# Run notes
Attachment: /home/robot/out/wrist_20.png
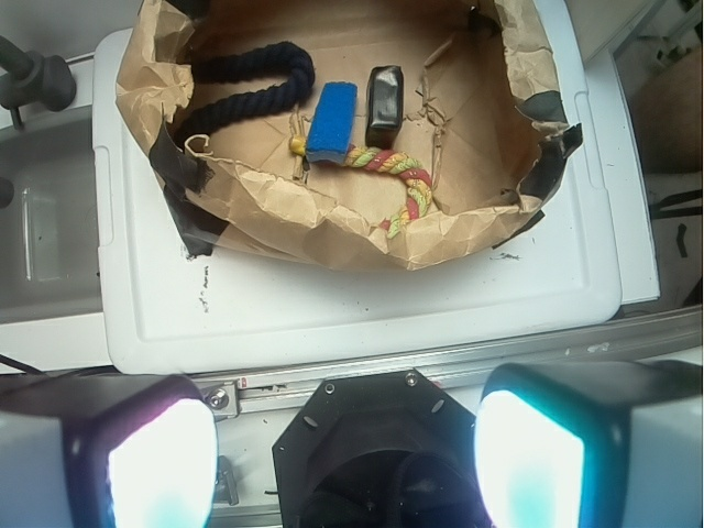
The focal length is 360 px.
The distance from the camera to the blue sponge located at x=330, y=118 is 257 mm.
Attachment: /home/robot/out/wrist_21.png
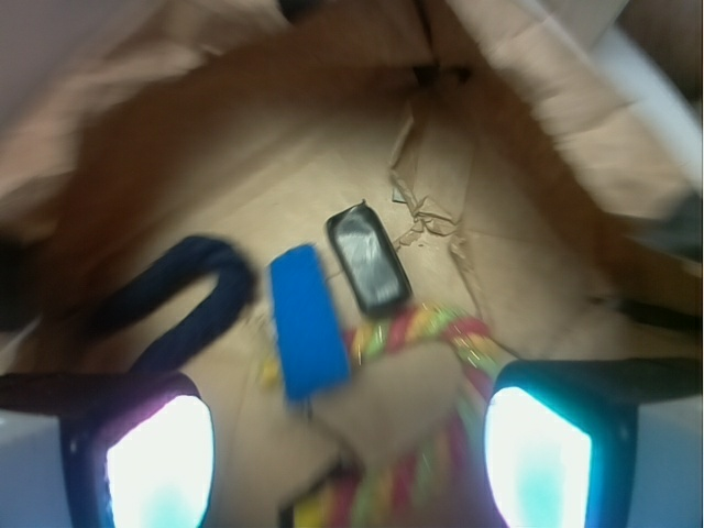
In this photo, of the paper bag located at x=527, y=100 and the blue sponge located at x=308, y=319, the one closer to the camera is the paper bag.
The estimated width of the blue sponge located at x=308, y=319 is 28 mm.
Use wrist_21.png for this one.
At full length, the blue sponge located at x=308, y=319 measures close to 67 mm.
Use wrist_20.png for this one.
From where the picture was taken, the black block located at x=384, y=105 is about 251 mm away.
